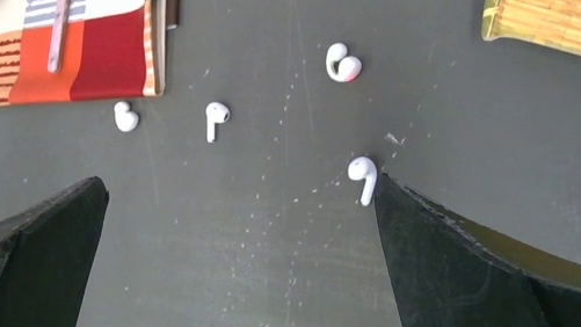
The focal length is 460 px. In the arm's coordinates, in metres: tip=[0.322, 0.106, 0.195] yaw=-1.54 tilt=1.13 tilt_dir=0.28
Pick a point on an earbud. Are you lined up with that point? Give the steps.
Earbud: pixel (348, 68)
Going straight down, the gripper lands at: (366, 200)
Gap right in the image ≈ -0.005 m
Gap up in the image ≈ 0.088 m
Image right, in the arm's axes = (cos(yaw), sin(yaw)) = (cos(-1.54), sin(-1.54)) = (0.031, -1.000)
Image up, in the arm's axes = (-sin(yaw), cos(yaw)) = (1.000, 0.031)
Move = gap right · image right + gap up · image up = -0.005 · (0.031, -1.000) + 0.088 · (1.000, 0.031) = (0.088, 0.008) m
Goal = tip + move = (0.322, 0.106) + (0.088, 0.008) = (0.410, 0.114) m
Length of the move = √(0.088² + 0.008²) = 0.088 m
Lined up (within 0.02 m)? 0.088 ≥ 0.02, so no
